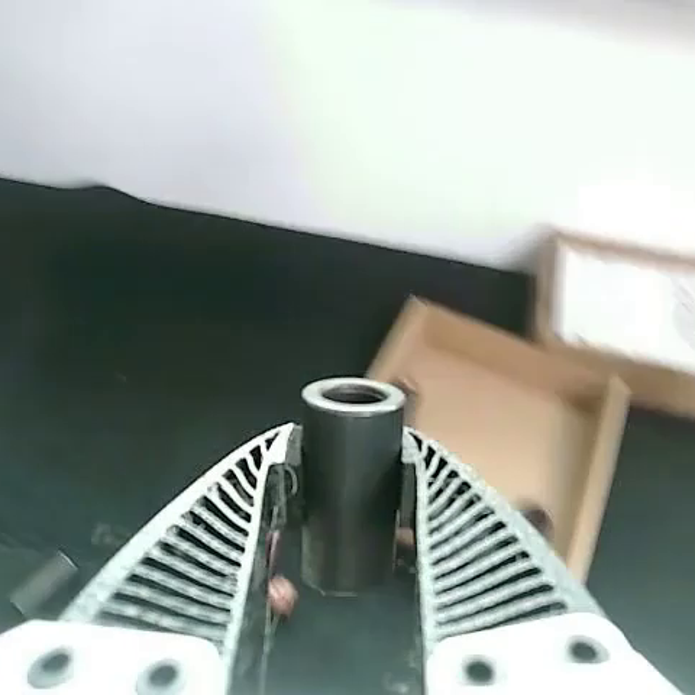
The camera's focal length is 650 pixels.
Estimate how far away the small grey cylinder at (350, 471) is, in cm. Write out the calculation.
Physical size ≈ 4.3 cm
Edges: (347, 593), (354, 379)
Apparent size = √((354 − 347)² + (593 − 379)²) = 214 px
Distance from the camera = focal length × physical size ÷ apparent size = 650 × 4.3 ÷ 214 = 13.1 cm
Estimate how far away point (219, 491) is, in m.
0.113
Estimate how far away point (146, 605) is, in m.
0.089
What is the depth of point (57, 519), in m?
0.406
